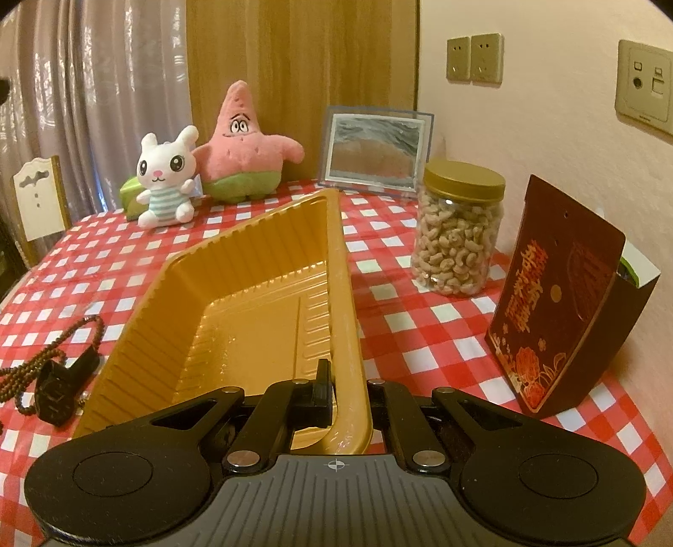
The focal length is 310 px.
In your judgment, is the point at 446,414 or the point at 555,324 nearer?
the point at 446,414

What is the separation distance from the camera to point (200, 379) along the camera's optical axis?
226 millimetres

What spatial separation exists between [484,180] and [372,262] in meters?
0.18

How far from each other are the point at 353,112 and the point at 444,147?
194 millimetres

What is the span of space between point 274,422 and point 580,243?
190mm

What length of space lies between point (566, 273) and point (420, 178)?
1.404ft

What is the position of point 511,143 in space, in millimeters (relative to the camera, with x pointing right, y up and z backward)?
(250, 191, -378)

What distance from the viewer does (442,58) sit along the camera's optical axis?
492mm

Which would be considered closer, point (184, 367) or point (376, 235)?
point (184, 367)

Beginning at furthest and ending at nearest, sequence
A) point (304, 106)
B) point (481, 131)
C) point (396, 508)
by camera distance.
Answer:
point (304, 106) > point (481, 131) > point (396, 508)

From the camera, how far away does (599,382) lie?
221 mm

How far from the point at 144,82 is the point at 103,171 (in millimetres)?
505

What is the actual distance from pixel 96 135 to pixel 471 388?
1.79m

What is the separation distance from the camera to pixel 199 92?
544mm

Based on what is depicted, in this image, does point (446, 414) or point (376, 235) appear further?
point (376, 235)

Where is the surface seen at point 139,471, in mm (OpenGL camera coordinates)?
(-39, -38, -44)

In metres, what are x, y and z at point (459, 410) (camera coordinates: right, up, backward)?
(0.032, -0.035, -0.071)

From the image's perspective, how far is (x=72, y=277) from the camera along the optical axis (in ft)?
1.29

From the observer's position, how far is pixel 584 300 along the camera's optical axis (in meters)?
0.15

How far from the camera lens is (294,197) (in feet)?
2.00

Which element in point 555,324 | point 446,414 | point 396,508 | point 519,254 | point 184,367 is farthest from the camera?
point 184,367

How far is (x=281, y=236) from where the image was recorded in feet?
0.93

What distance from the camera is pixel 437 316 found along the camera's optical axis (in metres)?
0.32
